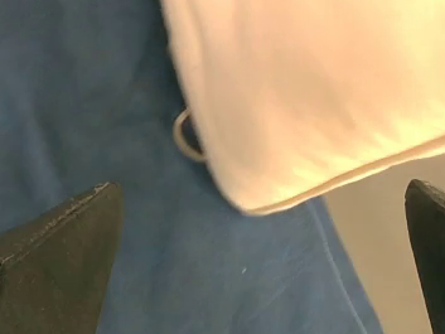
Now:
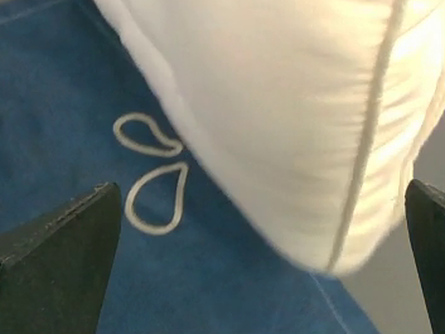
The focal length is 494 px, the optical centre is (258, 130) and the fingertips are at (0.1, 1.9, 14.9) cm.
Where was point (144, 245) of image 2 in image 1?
[187, 171]
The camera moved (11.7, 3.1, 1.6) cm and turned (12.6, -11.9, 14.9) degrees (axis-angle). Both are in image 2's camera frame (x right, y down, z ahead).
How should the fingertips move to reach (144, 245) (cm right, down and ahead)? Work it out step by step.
Same point in image 1: (187, 171)
Lens distortion: small
Corrected for the turn = (187, 171) rotated by (-12.6, 11.9, -14.9) degrees = (317, 287)
Disparity in x = 317 - 144 = 173 px
Pixels from centre = 317 - 258 = 59 px
Depth = (focal length * move right - pixels from centre * move ahead) / disparity = (494 * 11.7 - 59 * 1.6) / 173 = (5779.8 - 94.4) / 173 = 5685.4 / 173 = 32.9 cm
Right of the camera = (x - centre x) * depth / focal length = (144 - 258) * 32.9 / 494 = -7.6 cm
Down from the camera = (y - centre y) * depth / focal length = (245 - 130) * 32.9 / 494 = 7.7 cm
Offset = (right, down, depth) - fingertips = (-7.6, 7.7, 32.9) - (0.1, 1.9, 14.9) = (-7.7, 5.8, 18.0) cm
Between the fingers? no
